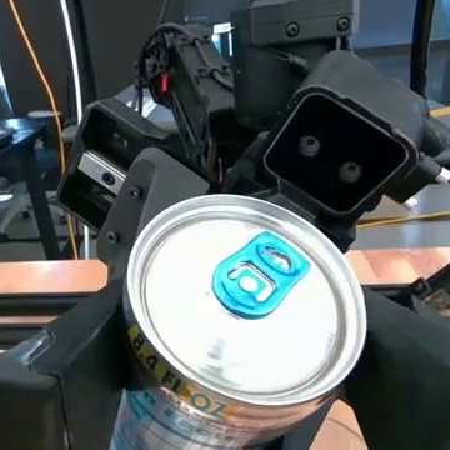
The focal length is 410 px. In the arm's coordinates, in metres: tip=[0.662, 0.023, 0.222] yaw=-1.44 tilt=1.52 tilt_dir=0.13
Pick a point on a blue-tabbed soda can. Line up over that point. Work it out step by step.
Blue-tabbed soda can: at (245, 314)
Where the gripper would land: (218, 300)
Error right in the picture: about 0.005 m
Error up in the picture: about -0.027 m
Picture right, in the arm's axes = (cos(yaw), sin(yaw)) = (cos(-1.44), sin(-1.44)) = (0.130, -0.991)
Picture up, in the arm's axes = (-sin(yaw), cos(yaw)) = (0.991, 0.130)
Move = error right * picture right + error up * picture up = 0.005 * (0.130, -0.991) + (-0.027) * (0.991, 0.130) = (-0.026, -0.008) m
Target = tip + move = (0.662, 0.023) + (-0.026, -0.008) = (0.636, 0.015) m
Length of the move = sqrt((-0.026)^2 + (-0.008)^2) = 0.027 m
Lined up before moving (within 0.02 m)? 0.027 >= 0.02, so no
